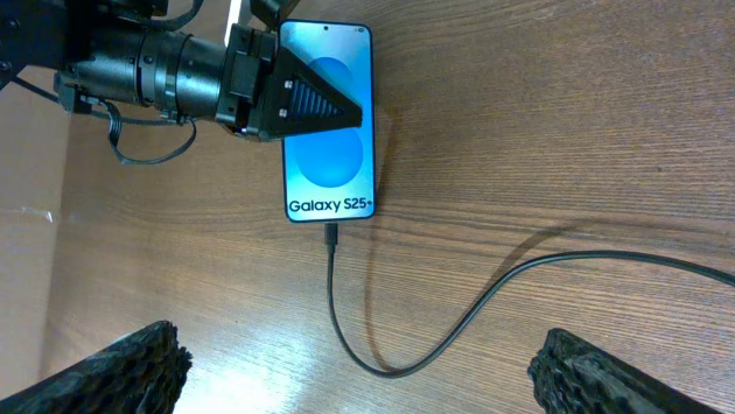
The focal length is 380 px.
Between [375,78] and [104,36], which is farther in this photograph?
[375,78]

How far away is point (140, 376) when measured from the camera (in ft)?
0.255

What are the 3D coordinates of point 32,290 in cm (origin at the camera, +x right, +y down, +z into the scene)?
(-66.6, 16.7, 73.8)

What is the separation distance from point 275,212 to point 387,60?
0.191 metres

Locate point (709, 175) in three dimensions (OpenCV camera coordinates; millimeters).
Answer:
(188, -17, 208)

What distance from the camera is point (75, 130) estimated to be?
30.37 inches

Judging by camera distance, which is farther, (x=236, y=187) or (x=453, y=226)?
(x=236, y=187)

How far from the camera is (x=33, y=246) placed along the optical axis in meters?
0.736

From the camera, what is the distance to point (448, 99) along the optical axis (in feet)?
0.991

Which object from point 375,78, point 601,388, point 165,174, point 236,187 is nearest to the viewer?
point 601,388

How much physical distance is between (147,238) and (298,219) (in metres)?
0.368

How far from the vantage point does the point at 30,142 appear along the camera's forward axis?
725 mm

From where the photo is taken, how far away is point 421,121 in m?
0.314

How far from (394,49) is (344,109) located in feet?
0.293

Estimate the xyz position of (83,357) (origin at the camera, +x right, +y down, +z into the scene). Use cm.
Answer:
(-48.7, 25.8, 63.7)

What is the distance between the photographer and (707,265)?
0.205 m

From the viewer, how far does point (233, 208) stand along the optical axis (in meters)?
0.444

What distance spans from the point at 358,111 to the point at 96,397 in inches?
10.25

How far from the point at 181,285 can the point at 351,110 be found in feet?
1.145

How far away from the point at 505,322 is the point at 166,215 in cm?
46.9

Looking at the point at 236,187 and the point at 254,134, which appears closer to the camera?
the point at 254,134

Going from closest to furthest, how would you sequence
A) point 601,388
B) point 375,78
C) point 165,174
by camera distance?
point 601,388 → point 375,78 → point 165,174

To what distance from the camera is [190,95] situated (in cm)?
25.1
